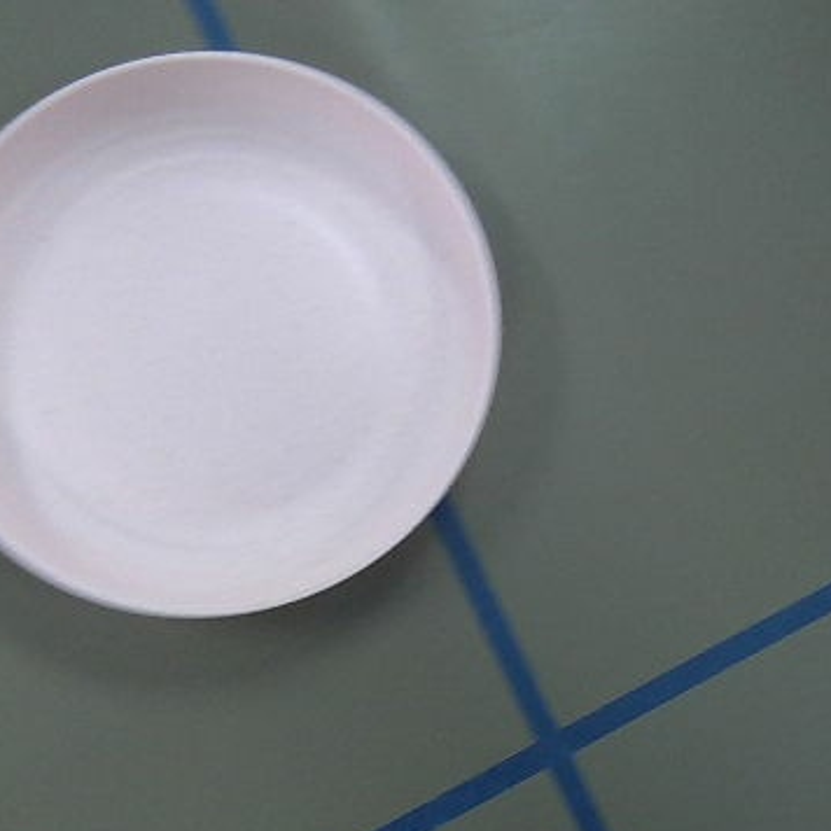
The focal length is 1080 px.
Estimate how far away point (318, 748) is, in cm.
39.3
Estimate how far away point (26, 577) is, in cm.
38.9
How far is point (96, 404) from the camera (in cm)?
38.9
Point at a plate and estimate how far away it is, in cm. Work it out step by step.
Pixel: (201, 304)
Edge pixels: (200, 54), (200, 615)
Span in the image = 615 - 54 = 561 px
Physical span ≈ 20.4 cm
Distance from the camera = focal length * physical span / span in the image = 1080 * 20.4 / 561 = 39.3 cm
